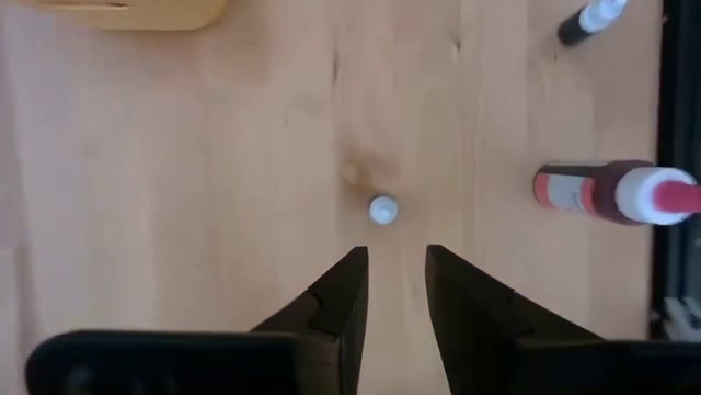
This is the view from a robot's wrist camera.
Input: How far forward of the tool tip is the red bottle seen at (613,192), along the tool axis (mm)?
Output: 74 mm
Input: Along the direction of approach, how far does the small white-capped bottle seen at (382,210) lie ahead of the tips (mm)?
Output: 119 mm
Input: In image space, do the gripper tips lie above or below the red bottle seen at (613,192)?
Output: below
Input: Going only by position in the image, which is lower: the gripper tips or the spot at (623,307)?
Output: the spot at (623,307)
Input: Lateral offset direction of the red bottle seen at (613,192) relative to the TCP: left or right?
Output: right
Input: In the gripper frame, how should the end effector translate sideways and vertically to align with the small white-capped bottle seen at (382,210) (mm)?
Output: 8 mm right and 29 mm down
